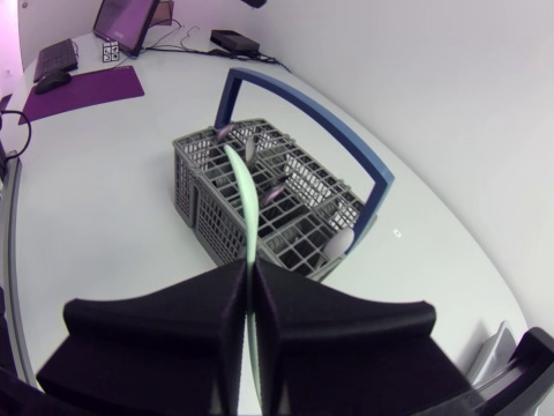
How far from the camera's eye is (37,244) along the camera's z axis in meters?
0.25

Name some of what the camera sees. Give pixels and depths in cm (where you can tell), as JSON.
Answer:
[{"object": "slim pale-green plastic utensil", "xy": [240, 184]}, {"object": "blue handle", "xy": [315, 106], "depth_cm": 21.4}]

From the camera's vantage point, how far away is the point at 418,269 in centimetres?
42.7

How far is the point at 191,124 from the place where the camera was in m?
0.52

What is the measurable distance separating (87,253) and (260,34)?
1.10 m

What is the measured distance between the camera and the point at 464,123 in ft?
1.68

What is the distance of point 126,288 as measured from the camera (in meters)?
0.27

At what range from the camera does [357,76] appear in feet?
2.36

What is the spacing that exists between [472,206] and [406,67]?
1.343 feet

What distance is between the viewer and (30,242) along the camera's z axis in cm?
24.7

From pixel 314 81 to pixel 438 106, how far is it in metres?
0.46

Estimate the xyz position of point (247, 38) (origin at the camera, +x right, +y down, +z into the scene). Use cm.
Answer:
(-11.4, -73.0, 96.2)

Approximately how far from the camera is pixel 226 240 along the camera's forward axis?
0.910 ft

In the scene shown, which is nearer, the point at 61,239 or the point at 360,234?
the point at 360,234

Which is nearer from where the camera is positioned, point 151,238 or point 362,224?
point 362,224

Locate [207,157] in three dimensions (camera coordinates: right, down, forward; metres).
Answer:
(-0.078, -0.056, 0.284)

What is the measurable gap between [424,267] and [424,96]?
1.455 feet

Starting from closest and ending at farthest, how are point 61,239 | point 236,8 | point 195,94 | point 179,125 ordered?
point 61,239 < point 179,125 < point 195,94 < point 236,8
